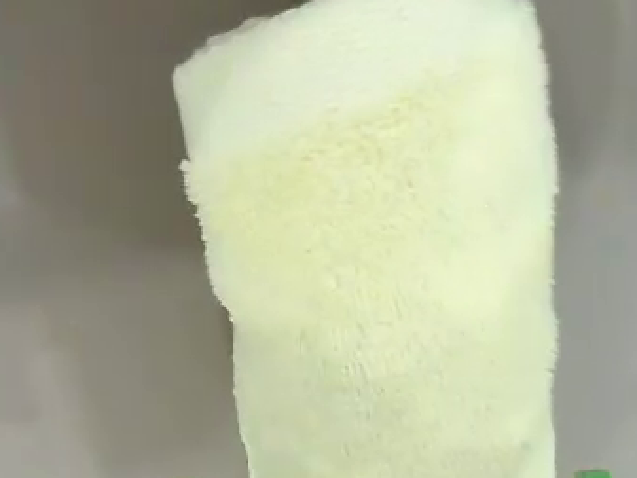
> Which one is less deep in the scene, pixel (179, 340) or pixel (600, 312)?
Pixel (179, 340)
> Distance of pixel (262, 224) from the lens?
Roughly 126 millimeters
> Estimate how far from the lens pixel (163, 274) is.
Roughly 184 millimeters
